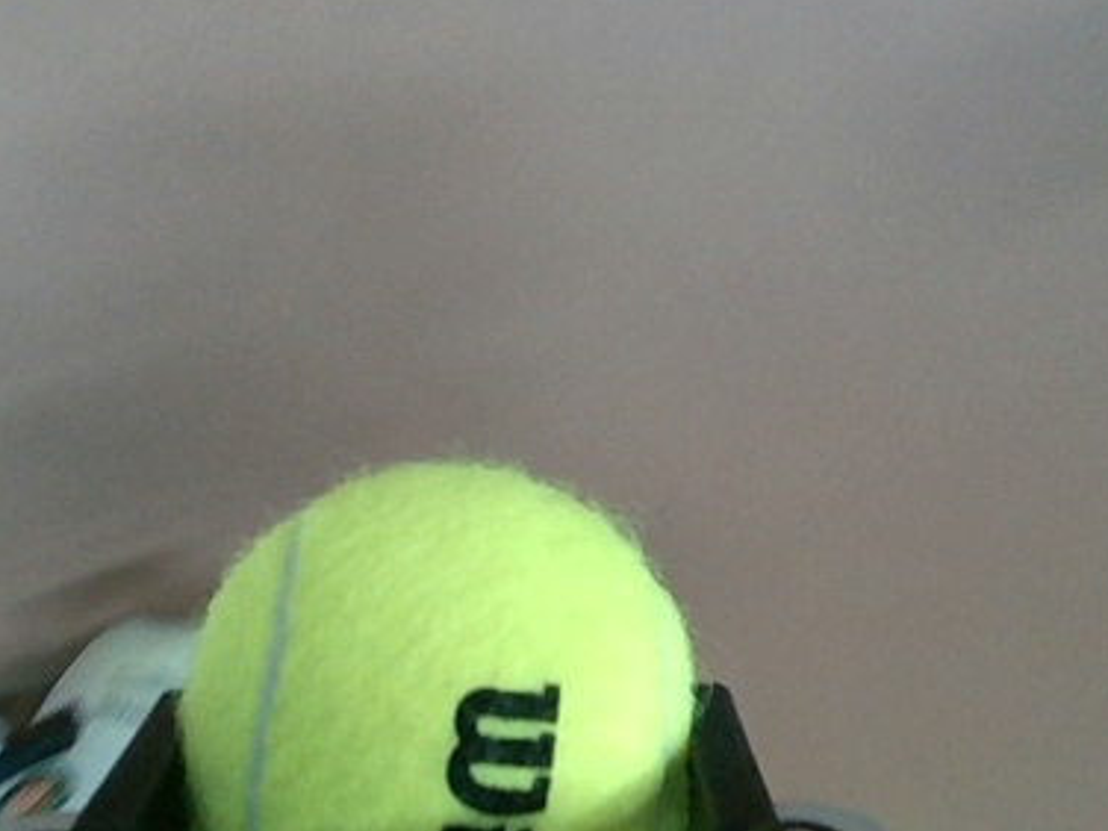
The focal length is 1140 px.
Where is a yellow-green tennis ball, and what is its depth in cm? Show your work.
Pixel: (437, 708)
Opposite edges: (184, 741), (688, 741)
Size in the image = 688 − 184 = 504 px
Real size ≈ 6.0 cm
Depth = focal length × real size ÷ size in the image = 1140 × 6.0 ÷ 504 = 13.6 cm
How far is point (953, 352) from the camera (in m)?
0.45
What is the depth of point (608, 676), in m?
0.13
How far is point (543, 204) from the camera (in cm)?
42.8
